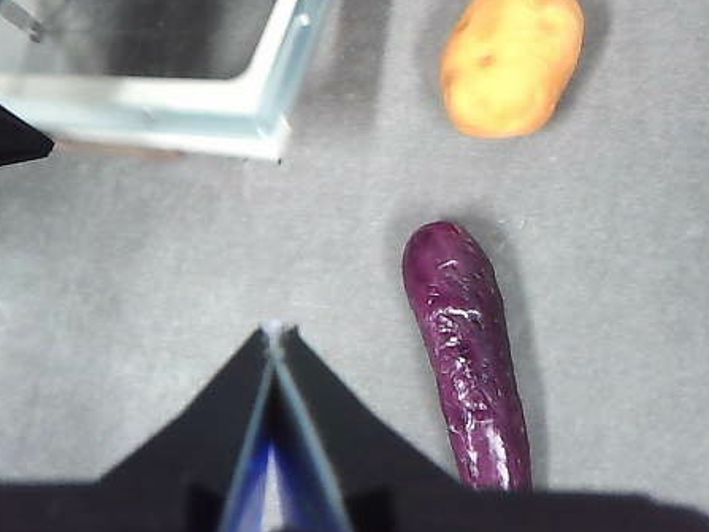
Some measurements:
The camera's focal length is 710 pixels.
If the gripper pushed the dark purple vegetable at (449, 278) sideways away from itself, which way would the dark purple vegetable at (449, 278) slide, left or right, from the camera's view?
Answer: Right.
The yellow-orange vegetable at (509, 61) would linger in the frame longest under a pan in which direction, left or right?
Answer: Right.
